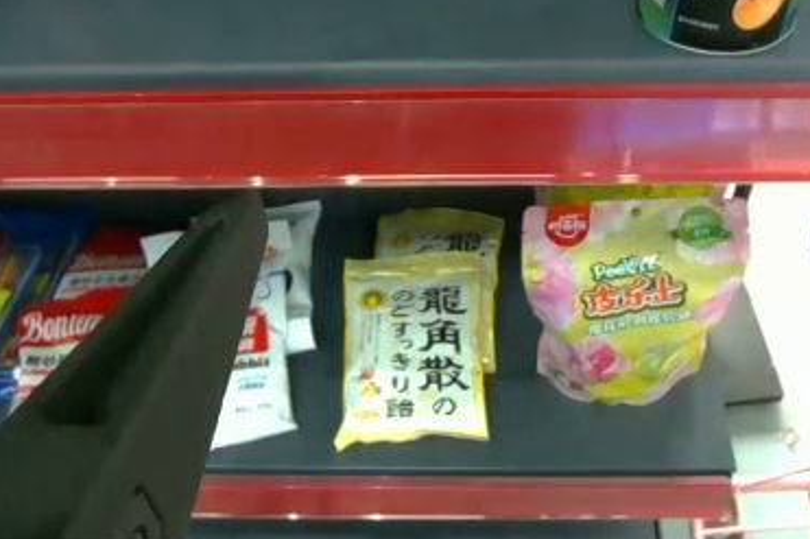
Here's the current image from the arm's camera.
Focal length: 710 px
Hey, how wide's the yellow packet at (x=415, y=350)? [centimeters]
Around 13.1 centimeters across.
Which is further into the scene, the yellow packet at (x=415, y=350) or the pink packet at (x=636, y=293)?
The yellow packet is farther.
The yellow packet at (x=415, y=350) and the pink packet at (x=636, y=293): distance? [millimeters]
Somewhere around 235 millimeters.
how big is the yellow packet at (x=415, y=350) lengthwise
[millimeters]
around 189 millimeters
